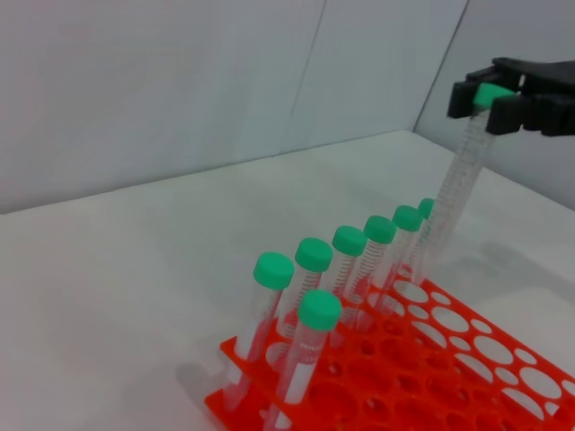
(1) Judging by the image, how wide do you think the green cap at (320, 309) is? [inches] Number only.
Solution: 0.7
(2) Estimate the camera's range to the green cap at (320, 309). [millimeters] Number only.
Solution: 265
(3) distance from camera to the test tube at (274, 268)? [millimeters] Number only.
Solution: 284
